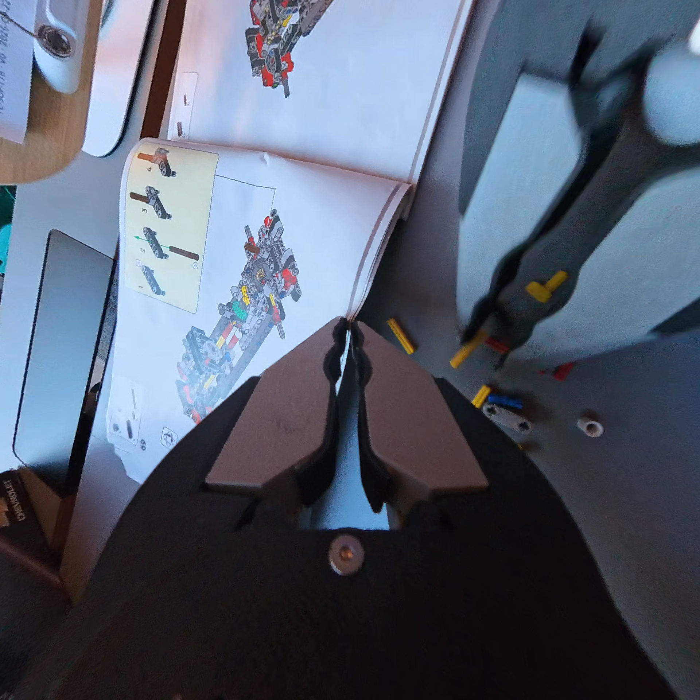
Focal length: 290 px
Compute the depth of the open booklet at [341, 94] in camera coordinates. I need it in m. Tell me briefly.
Estimated at 0.170 m.
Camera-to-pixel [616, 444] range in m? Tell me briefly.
It's roughly 0.141 m from the lens.
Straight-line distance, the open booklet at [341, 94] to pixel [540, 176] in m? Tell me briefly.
Around 0.144 m.
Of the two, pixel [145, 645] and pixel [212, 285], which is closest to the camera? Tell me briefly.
Pixel [145, 645] is nearer the lens.
